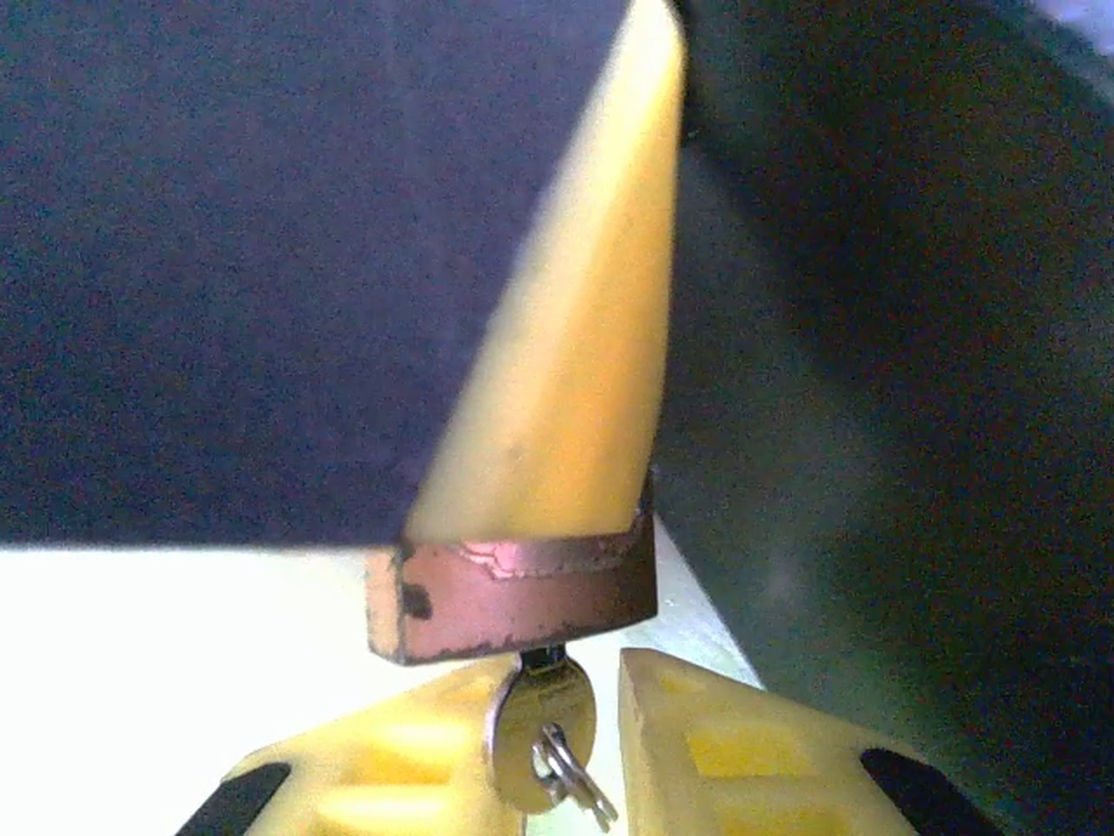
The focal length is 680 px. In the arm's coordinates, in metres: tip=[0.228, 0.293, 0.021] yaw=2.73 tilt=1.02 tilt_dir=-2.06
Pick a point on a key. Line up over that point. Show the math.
Key: pixel (536, 721)
Where the gripper would land: (574, 684)
Offset right in the picture ≈ -0.007 m
Offset up in the picture ≈ -0.009 m
Picture right, in the arm's axes = (cos(yaw), sin(yaw)) = (cos(2.73), sin(2.73)) = (-0.916, 0.400)
Picture up, in the arm's axes = (-sin(yaw), cos(yaw)) = (-0.400, -0.916)
Move = offset right × picture right + offset up × picture up = -0.007 × (-0.916, 0.400) + (-0.009) × (-0.400, -0.916) = (0.010, 0.005) m
Target = tip + move = (0.228, 0.293) + (0.010, 0.005) = (0.238, 0.298) m
Length of the move = √(0.010² + 0.005²) = 0.011 m
Already lined up (within 0.02 m)? 0.011 < 0.02, so yes
